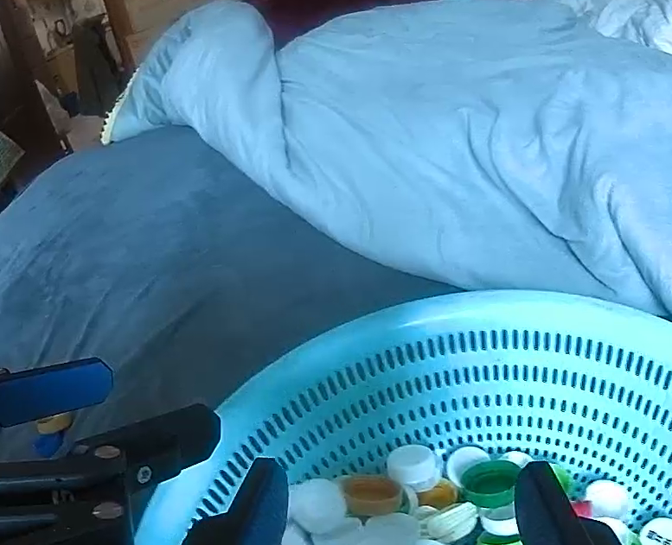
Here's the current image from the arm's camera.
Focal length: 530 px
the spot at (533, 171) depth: 50.9 centimetres.
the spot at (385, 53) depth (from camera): 100.5 centimetres.
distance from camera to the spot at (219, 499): 28.0 centimetres.
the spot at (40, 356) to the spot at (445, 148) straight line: 56.2 centimetres.
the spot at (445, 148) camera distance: 62.3 centimetres.
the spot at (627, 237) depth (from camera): 39.3 centimetres.
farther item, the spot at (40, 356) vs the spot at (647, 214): The spot at (40, 356).
